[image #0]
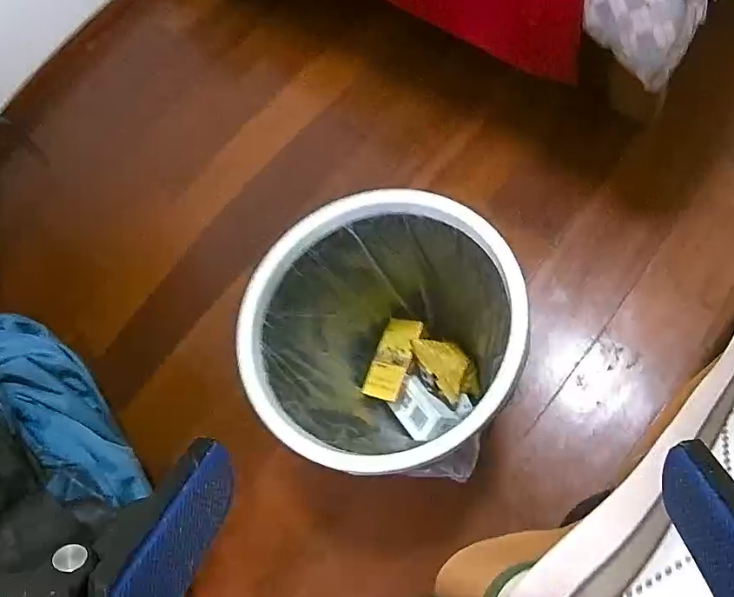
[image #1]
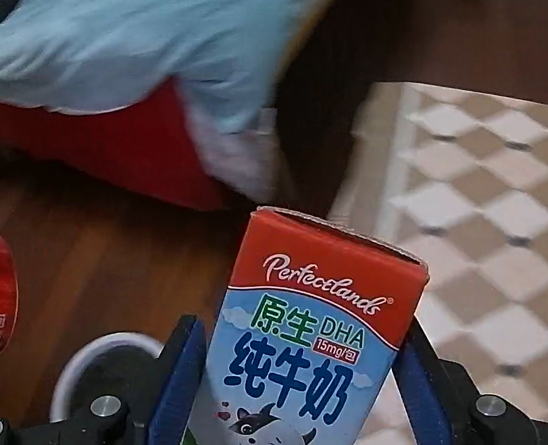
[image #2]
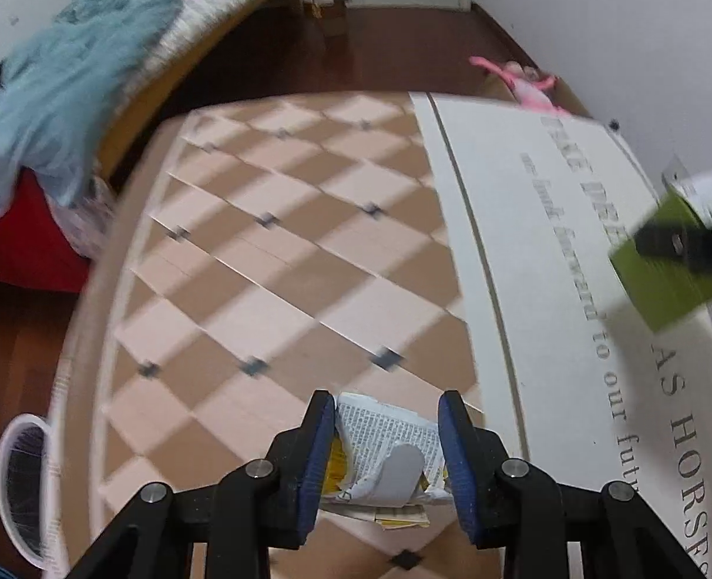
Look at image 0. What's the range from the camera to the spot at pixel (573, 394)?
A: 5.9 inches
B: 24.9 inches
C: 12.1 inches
B: 24.9 inches
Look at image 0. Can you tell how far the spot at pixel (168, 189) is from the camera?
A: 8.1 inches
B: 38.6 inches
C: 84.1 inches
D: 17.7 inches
B: 38.6 inches
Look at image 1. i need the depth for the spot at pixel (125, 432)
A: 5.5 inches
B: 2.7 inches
B: 2.7 inches
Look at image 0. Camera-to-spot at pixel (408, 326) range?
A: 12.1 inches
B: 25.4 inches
B: 25.4 inches
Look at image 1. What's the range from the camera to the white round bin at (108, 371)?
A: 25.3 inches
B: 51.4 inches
A: 25.3 inches
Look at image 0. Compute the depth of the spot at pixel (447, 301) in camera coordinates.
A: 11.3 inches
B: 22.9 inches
B: 22.9 inches
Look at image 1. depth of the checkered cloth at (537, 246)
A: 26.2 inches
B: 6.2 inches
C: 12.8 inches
C: 12.8 inches
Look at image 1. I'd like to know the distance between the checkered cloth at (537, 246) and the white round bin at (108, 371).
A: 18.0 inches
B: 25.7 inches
B: 25.7 inches
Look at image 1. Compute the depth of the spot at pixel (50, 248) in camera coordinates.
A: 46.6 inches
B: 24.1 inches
A: 46.6 inches
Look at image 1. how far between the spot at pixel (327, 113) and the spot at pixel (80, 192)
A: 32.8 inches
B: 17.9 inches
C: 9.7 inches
A: 32.8 inches
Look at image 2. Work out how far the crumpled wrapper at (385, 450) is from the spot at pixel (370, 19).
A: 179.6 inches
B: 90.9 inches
B: 90.9 inches
